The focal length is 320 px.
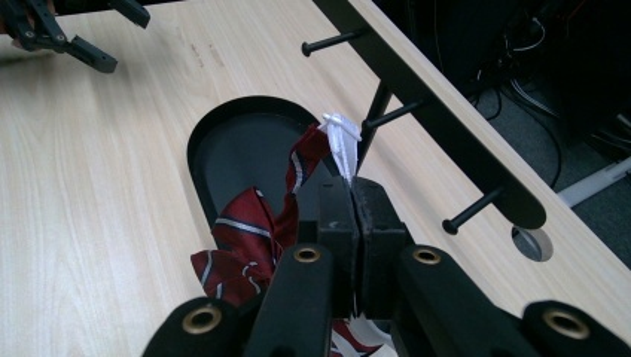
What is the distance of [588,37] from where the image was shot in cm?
124.7

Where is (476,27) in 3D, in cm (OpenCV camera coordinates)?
(61.7, -57.5, 122.3)

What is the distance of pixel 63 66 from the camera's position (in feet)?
1.345

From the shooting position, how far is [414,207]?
1.214ft

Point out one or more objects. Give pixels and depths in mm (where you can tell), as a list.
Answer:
- bow tie (253, 231)
- pegs (393, 115): 184 mm
- small white tag (340, 139)

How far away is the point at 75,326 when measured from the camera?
0.865ft

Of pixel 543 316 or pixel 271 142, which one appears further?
pixel 271 142

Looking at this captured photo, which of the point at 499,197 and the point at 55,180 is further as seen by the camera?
the point at 55,180

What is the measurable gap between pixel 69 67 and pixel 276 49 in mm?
271

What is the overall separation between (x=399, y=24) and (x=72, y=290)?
153.9 centimetres

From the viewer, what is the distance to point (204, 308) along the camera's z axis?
5.8 cm

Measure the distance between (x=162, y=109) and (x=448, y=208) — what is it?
36.3 cm

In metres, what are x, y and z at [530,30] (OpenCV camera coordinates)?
(0.934, -0.642, 1.391)

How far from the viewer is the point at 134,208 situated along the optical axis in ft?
1.061

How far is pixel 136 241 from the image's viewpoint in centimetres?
30.7

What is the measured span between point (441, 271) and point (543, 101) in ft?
6.150

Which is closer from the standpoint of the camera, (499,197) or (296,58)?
(499,197)

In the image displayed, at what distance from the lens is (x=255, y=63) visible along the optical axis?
460 mm
